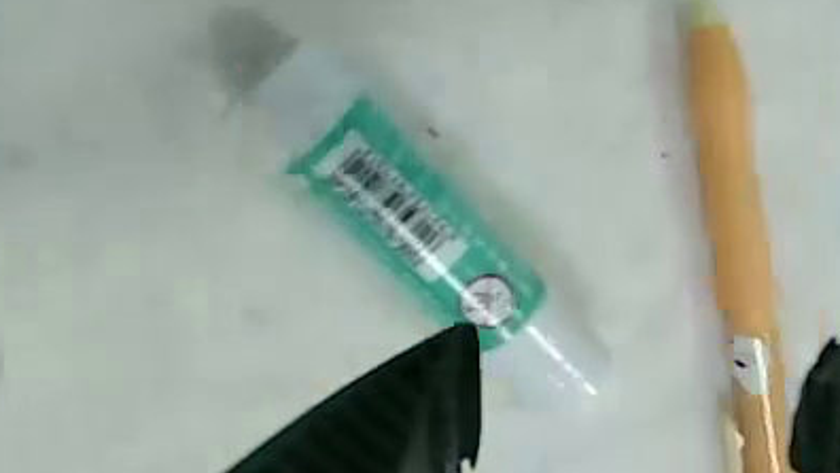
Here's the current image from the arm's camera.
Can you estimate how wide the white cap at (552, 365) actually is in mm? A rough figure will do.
20

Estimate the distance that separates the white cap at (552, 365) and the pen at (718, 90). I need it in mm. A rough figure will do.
66

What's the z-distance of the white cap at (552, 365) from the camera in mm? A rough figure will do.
193

